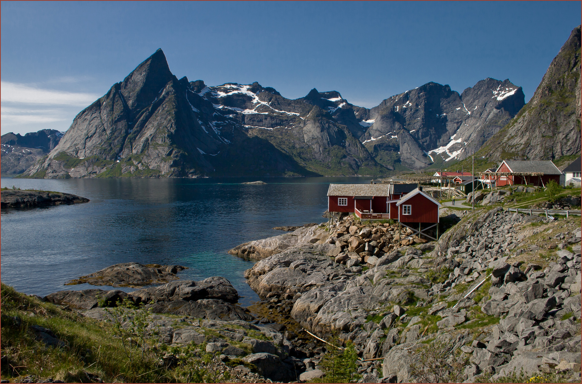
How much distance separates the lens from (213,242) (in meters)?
60.0

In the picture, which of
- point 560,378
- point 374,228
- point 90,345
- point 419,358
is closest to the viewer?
point 560,378

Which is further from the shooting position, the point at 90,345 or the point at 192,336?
the point at 192,336

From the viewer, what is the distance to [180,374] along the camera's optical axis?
40.5ft

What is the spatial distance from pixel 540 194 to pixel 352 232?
80.6 feet

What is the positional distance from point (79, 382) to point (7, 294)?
776 cm

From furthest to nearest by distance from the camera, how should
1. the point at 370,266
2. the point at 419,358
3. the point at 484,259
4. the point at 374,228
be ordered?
the point at 374,228 → the point at 370,266 → the point at 484,259 → the point at 419,358

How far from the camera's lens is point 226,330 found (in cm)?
2302

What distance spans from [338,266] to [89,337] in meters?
27.5

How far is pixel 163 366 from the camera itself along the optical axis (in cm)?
1275

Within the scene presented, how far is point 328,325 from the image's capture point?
25.0m

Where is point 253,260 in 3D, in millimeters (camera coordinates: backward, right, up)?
(-49875, -5862, -10491)

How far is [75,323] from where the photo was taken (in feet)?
51.7

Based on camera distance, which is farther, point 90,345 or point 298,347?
point 298,347

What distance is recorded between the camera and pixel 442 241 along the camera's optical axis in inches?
1313

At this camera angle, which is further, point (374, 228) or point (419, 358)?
point (374, 228)

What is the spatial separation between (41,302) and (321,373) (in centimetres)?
1565

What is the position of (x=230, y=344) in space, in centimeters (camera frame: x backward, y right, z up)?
(-2027, -376, -952)

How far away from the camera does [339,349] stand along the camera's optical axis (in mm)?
18125

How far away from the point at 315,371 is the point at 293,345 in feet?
16.6

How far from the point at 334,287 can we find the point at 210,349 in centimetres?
1467

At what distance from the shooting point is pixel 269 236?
61.8 m

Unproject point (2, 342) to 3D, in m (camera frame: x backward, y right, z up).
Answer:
(-11.06, -9.88, -5.13)
